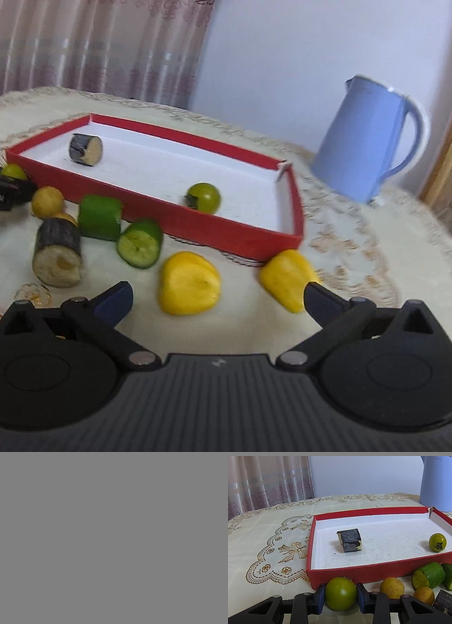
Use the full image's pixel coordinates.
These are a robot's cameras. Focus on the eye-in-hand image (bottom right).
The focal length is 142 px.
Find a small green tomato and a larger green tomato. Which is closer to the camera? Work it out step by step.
Small green tomato: at (437, 542), depth: about 19.9 cm
Larger green tomato: at (341, 594), depth: about 12.7 cm
Depths: 12.7 < 19.9
Answer: larger green tomato
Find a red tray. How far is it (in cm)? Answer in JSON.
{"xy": [389, 568], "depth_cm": 16.0}
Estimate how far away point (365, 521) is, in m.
0.318
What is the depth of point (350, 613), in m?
0.140
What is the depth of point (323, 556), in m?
0.229
